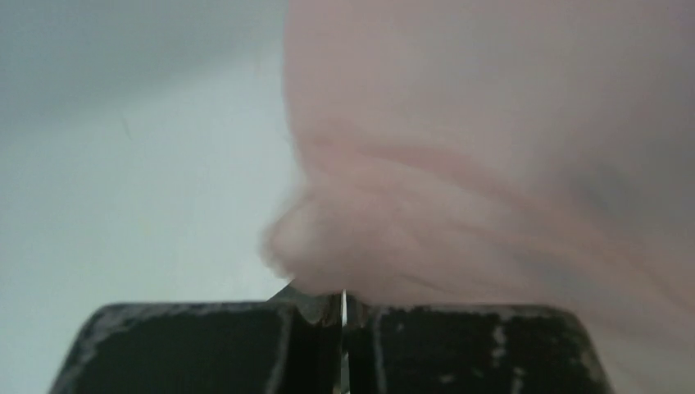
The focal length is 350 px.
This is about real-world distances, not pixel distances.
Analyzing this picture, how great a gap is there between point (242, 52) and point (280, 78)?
3.3 centimetres

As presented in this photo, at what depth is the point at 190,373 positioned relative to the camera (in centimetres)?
3.0

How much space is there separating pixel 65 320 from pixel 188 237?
0.101 metres

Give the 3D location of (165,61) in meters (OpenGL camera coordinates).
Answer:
(-0.128, 0.096, -0.245)

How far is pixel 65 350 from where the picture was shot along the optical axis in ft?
0.840

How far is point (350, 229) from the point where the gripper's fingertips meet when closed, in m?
0.134

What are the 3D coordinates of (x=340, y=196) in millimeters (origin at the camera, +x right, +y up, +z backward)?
(-7, 1, -283)

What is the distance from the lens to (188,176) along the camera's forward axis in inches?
10.45

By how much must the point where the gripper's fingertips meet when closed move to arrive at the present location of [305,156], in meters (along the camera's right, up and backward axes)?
(-0.034, 0.052, -0.138)

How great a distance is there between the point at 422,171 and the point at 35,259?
28.5 centimetres

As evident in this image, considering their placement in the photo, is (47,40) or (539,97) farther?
(539,97)

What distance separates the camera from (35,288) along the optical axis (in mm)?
241

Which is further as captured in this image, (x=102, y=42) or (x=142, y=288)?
(x=142, y=288)

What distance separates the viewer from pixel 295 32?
271 mm

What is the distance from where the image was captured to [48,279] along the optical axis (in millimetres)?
243

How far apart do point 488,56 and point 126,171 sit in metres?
0.297

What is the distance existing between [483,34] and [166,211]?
291 millimetres

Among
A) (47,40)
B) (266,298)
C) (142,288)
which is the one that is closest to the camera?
(47,40)

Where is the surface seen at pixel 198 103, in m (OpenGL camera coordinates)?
(-0.111, 0.070, -0.258)

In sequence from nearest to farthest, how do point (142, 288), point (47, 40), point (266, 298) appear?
point (47, 40)
point (142, 288)
point (266, 298)

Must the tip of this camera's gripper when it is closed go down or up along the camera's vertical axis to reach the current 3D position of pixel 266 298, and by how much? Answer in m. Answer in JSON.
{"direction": "down", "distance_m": 0.070}

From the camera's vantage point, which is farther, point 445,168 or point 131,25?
point 445,168

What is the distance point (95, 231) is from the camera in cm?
24.8

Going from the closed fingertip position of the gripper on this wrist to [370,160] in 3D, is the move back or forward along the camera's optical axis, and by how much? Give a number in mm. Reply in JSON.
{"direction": "forward", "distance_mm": 136}

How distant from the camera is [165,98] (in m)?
0.250

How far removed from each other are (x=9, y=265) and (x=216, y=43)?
20.6 cm

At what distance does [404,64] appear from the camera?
285 millimetres
